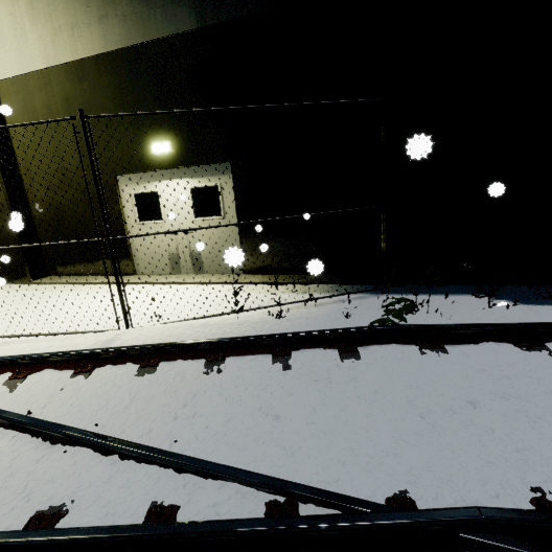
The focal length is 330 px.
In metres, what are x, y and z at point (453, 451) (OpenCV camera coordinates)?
(1.15, 1.14, 2.23)

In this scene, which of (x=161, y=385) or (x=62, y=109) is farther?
(x=62, y=109)

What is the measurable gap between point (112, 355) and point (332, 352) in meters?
2.45

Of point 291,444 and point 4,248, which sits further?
point 4,248

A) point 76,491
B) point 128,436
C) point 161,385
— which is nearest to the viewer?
point 76,491

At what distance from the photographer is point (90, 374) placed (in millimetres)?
3572

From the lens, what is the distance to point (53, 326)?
5717mm

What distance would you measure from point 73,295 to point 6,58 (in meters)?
5.88

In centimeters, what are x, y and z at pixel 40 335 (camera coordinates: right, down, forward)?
(-366, 92, 509)

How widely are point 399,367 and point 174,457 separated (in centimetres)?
209

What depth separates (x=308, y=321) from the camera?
4388 millimetres

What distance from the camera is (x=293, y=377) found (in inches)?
126

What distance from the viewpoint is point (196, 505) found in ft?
6.52

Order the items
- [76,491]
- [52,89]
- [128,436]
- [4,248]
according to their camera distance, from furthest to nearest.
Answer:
[52,89] → [4,248] → [128,436] → [76,491]

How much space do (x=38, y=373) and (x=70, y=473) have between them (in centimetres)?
187

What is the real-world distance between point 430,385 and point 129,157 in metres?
7.55

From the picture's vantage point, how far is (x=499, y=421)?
245cm

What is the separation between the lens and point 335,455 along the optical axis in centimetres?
226

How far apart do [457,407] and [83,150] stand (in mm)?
8909

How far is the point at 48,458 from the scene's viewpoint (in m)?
2.49

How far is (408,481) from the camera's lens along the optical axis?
201cm

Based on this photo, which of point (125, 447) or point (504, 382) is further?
point (504, 382)

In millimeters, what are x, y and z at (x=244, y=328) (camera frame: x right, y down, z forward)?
(-420, 683, 4325)
